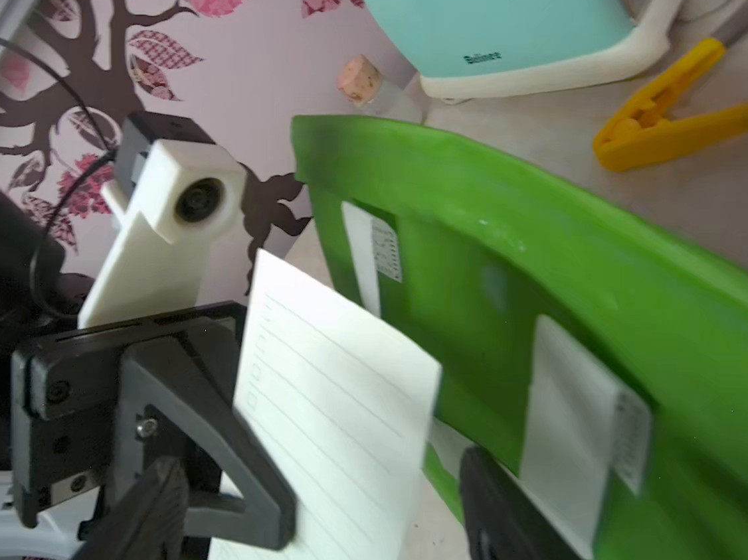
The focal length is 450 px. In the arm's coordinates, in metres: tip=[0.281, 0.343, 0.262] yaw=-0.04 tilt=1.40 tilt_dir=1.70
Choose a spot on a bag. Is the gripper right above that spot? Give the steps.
Bag: at (736, 359)
Spot straight below the gripper: (404, 520)
Error right in the image ~ 0.075 m
Error up in the image ~ 0.004 m
Image right, in the arm's axes = (cos(yaw), sin(yaw)) = (cos(-0.04), sin(-0.04)) = (0.999, -0.040)
Image up, in the arm's axes = (-sin(yaw), cos(yaw)) = (0.040, 0.999)
Move = error right * image right + error up * image up = 0.075 * (0.999, -0.040) + 0.004 * (0.040, 0.999) = (0.075, 0.001) m
Target = tip + move = (0.281, 0.343) + (0.075, 0.001) = (0.356, 0.344) m
Length of the move = sqrt(0.075**2 + 0.001**2) = 0.075 m
Lined up (within 0.02 m)? 0.075 >= 0.02, so no
